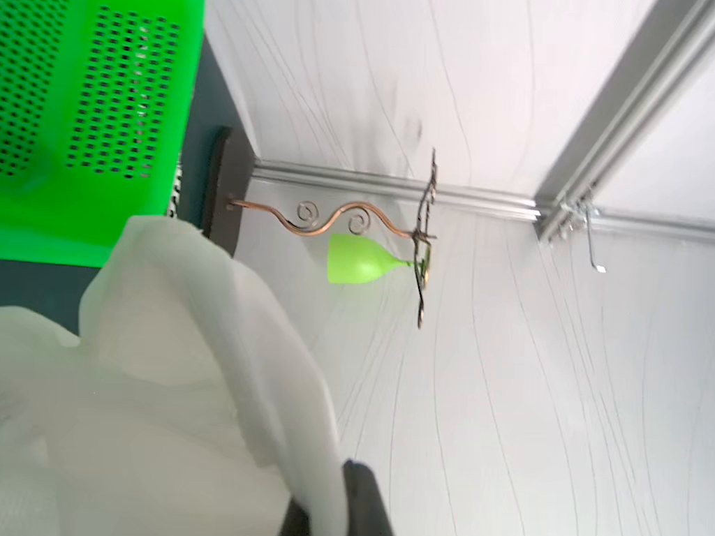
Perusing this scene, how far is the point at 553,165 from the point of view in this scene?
2.598ft

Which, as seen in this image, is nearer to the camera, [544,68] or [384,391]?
[544,68]

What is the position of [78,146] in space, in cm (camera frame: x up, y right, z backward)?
(9.3, -22.7, -36.5)

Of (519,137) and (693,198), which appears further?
(693,198)

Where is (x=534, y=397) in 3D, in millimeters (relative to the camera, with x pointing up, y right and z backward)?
(-193, 286, -802)

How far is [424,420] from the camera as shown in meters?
0.79

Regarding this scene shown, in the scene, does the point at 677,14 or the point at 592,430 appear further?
the point at 592,430

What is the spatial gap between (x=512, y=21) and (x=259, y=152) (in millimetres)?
539

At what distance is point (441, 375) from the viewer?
32.12 inches

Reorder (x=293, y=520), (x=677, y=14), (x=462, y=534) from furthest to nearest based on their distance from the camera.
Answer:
(x=462, y=534)
(x=677, y=14)
(x=293, y=520)

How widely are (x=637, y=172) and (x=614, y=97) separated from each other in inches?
7.26

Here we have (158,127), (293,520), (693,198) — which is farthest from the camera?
(693,198)

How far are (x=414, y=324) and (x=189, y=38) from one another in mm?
592

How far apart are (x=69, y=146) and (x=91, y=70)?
0.209 ft

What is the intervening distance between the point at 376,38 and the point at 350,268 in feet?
1.12

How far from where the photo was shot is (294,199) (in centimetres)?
92.6

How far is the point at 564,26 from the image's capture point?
1.754ft

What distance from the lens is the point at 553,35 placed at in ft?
1.81

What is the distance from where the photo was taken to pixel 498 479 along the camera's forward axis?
763 mm

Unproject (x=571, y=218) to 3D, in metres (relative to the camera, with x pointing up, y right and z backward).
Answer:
(0.083, 0.363, -0.815)

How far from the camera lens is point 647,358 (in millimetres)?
817

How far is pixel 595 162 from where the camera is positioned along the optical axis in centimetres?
68.0

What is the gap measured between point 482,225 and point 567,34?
16.02 inches
